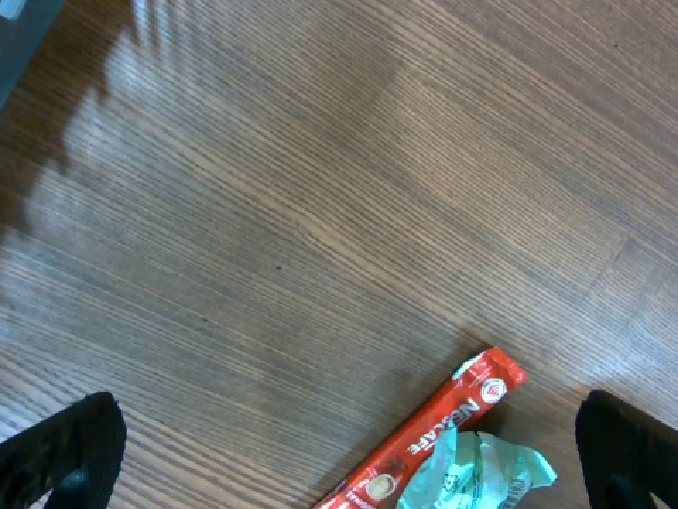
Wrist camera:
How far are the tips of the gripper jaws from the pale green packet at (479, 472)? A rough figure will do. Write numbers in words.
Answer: One hundred sixty-one millimetres.
